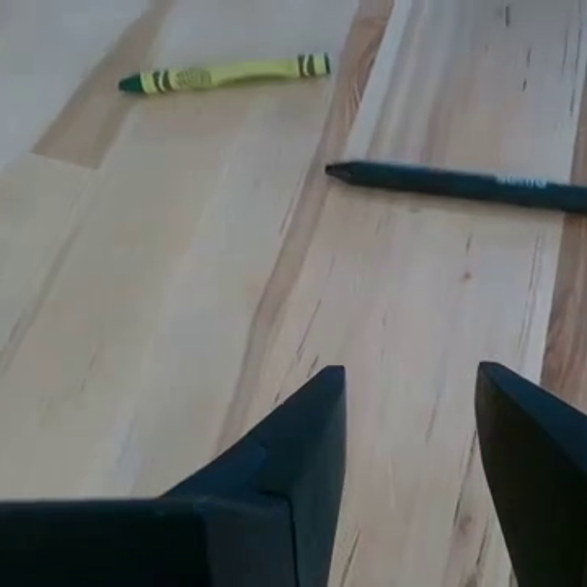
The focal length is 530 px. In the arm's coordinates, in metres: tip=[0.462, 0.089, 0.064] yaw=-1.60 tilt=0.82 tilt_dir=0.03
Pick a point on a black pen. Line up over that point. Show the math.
Black pen: pixel (529, 189)
Going straight down, the gripper lands at: (402, 446)
Error right in the picture ≈ 0.049 m
Error up in the picture ≈ 0.088 m
Picture right, in the arm's axes = (cos(yaw), sin(yaw)) = (cos(-1.60), sin(-1.60)) = (-0.029, -1.000)
Picture up, in the arm's axes = (-sin(yaw), cos(yaw)) = (1.000, -0.029)
Move = error right × picture right + error up × picture up = 0.049 × (-0.029, -1.000) + 0.088 × (1.000, -0.029) = (0.087, -0.052) m
Goal = tip + move = (0.462, 0.089) + (0.087, -0.052) = (0.549, 0.037) m
Distance to move = √(0.087² + (-0.052)²) = 0.101 m
Lined up before moving (within 0.02 m)? 0.101 ≥ 0.02, so no
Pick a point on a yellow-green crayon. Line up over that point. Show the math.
Yellow-green crayon: pixel (227, 74)
Going straight down, the gripper lands at: (402, 446)
Error right in the picture ≈ -0.068 m
Error up in the picture ≈ 0.149 m
Picture right, in the arm's axes = (cos(yaw), sin(yaw)) = (cos(-1.60), sin(-1.60)) = (-0.029, -1.000)
Picture up, in the arm's axes = (-sin(yaw), cos(yaw)) = (1.000, -0.029)
Move = error right × picture right + error up × picture up = -0.068 × (-0.029, -1.000) + 0.149 × (1.000, -0.029) = (0.151, 0.064) m
Goal = tip + move = (0.462, 0.089) + (0.151, 0.064) = (0.613, 0.153) m
Distance to move = √(0.151² + 0.064²) = 0.164 m
Lined up before moving (within 0.02 m)? 0.164 ≥ 0.02, so no
